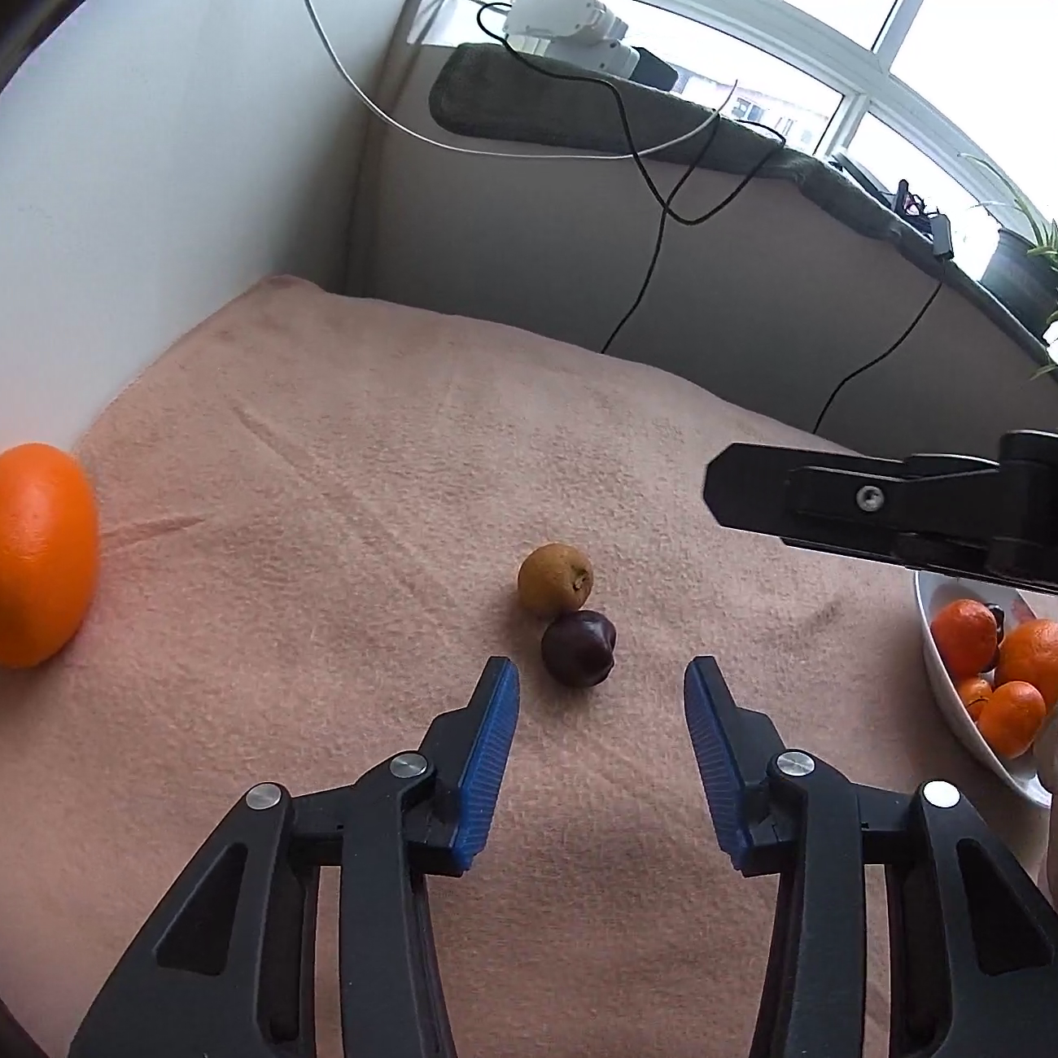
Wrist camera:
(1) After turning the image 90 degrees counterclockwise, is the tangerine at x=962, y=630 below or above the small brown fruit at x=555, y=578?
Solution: Above.
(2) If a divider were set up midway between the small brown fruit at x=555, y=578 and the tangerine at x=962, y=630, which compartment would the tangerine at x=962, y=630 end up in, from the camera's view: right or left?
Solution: Right.
